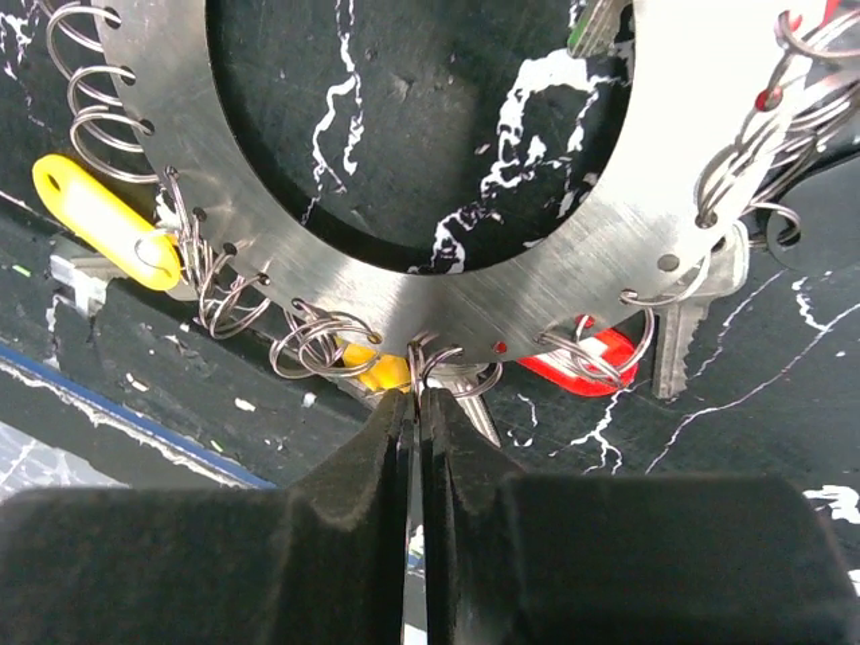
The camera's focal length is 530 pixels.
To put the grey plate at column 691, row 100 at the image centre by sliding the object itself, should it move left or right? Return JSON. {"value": "left"}
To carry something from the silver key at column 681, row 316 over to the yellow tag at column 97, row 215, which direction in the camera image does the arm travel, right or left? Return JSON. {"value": "left"}
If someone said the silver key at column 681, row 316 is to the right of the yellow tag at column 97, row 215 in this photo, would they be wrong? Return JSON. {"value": "no"}
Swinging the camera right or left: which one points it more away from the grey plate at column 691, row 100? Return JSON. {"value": "left"}
